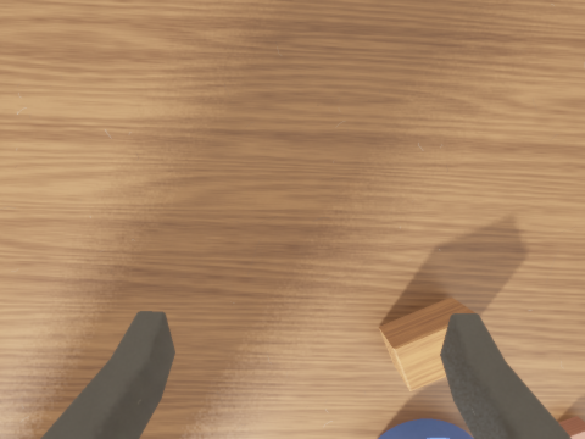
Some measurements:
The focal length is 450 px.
Give me the depth of the block at x=421, y=342. (Unit: centimetres) A rough figure will do.

27 centimetres

What is the distance between the camera and the spot at x=427, y=126? (Unit: centimetres) A rough figure will do.

30 centimetres

If you measured straight from the block at x=421, y=342 to the spot at x=427, y=126 with a ruler, what would you get? (Unit: centimetres) A rough figure will do.

14 centimetres

